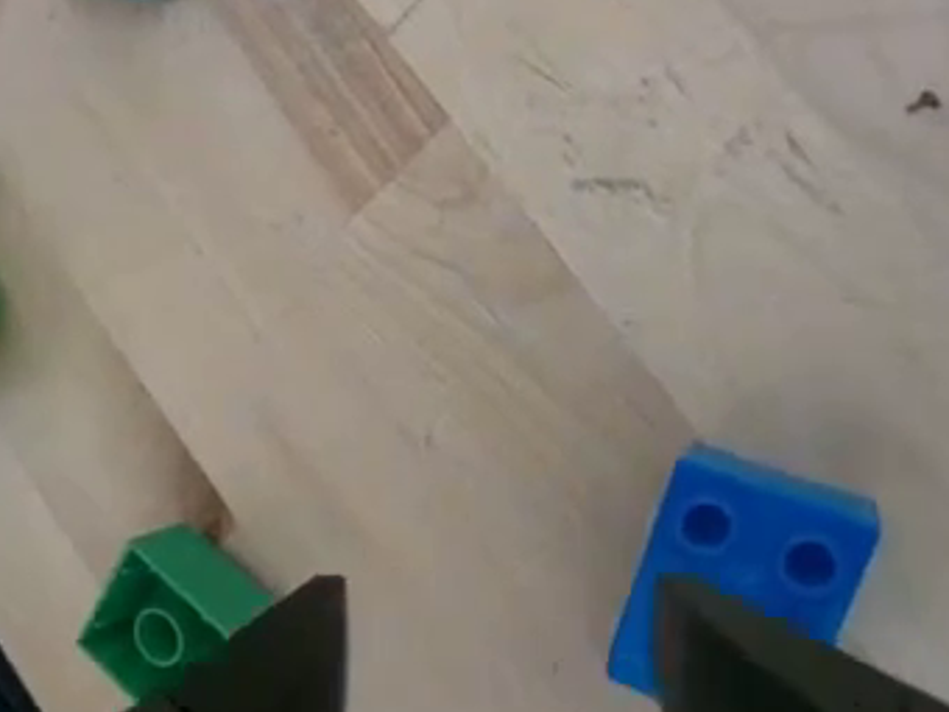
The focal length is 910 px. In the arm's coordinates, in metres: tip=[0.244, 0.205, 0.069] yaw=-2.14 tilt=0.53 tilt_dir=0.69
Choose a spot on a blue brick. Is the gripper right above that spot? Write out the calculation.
Blue brick: pixel (757, 531)
Where the gripper would land: (642, 493)
Offset right in the image ≈ 0.023 m
Offset up in the image ≈ 0.001 m
Image right, in the arm's axes = (cos(yaw), sin(yaw)) = (cos(-2.14), sin(-2.14)) = (-0.539, -0.842)
Image up, in the arm's axes = (-sin(yaw), cos(yaw)) = (0.842, -0.539)
Move = offset right × image right + offset up × image up = 0.023 × (-0.539, -0.842) + 0.001 × (0.842, -0.539) = (-0.012, -0.020) m
New position = tip + move = (0.244, 0.205) + (-0.012, -0.020) = (0.232, 0.185) m
Length of the move = √((-0.012)² + (-0.020)²) = 0.023 m
Lined up (within 0.02 m)? 0.023 ≥ 0.02, so no
